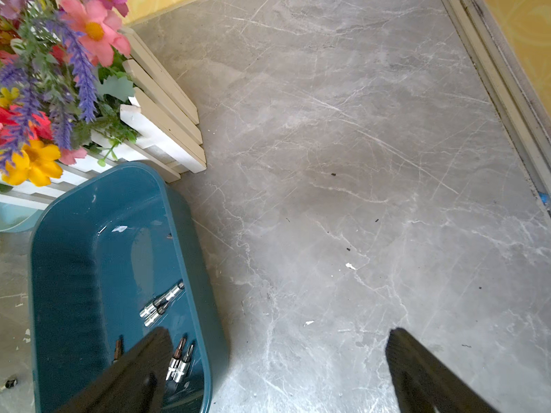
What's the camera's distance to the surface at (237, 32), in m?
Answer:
0.343 m
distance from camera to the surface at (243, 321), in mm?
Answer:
250 mm
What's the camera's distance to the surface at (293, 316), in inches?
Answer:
9.5 in
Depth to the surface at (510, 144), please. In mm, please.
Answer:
237 mm
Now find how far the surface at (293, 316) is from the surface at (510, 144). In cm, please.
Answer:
27.5 cm
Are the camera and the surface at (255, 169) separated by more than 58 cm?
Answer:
no
